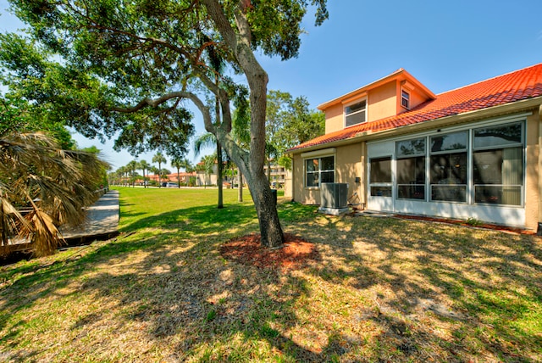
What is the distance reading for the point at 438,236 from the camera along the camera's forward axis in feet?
16.9

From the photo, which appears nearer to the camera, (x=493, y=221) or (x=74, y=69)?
(x=493, y=221)

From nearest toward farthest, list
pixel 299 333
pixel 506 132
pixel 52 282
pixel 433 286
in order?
1. pixel 299 333
2. pixel 433 286
3. pixel 52 282
4. pixel 506 132

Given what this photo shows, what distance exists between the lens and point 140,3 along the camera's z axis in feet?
20.0

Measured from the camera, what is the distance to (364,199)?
8.76 m

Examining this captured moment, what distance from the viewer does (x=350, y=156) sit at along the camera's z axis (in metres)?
9.34

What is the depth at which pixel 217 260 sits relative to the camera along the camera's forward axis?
4.13 metres

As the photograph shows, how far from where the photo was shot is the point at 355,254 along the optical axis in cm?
423

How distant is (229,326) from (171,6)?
917cm

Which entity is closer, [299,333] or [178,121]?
[299,333]

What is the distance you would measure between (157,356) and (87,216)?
3.63m

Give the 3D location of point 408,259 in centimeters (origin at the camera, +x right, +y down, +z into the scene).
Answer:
(274, 156, 396)

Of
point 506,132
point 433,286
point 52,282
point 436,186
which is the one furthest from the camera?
point 436,186

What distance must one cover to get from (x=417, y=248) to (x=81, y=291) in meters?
6.57

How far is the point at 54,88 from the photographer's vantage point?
706cm

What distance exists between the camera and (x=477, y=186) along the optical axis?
6031 mm

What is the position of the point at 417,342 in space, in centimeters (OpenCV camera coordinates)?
(152, 167, 208)

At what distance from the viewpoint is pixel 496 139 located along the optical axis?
570 cm

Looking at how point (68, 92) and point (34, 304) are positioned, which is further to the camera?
point (68, 92)

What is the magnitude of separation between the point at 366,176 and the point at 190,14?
30.5 ft

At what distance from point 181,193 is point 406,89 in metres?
25.6

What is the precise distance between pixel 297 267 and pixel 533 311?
302 centimetres

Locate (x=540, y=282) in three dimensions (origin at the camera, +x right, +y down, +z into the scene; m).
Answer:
(4.14, 1.55, 3.06)
